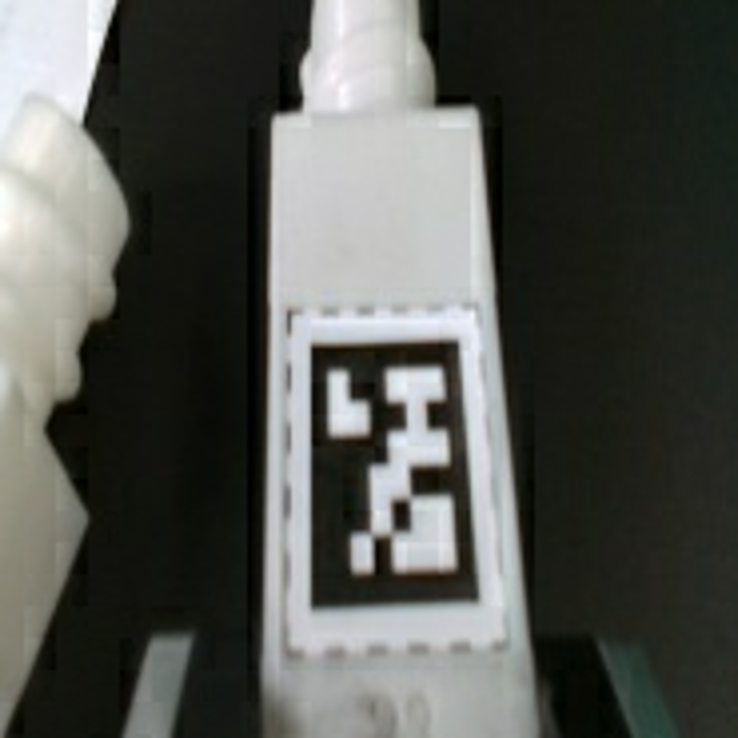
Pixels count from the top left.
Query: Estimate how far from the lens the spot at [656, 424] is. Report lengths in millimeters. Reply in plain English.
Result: Relative to the camera, the spot at [656, 424] sits at a depth of 115 mm.
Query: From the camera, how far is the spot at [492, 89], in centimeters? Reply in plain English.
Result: The z-distance from the camera to the spot at [492, 89] is 13.4 cm.
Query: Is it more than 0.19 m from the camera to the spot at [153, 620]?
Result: no
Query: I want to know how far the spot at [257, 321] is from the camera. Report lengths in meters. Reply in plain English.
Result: From the lens, the spot at [257, 321] is about 0.116 m away.
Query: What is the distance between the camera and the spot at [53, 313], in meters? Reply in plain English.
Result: The spot at [53, 313] is at a depth of 0.090 m.
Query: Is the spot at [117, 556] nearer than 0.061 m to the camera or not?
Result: no
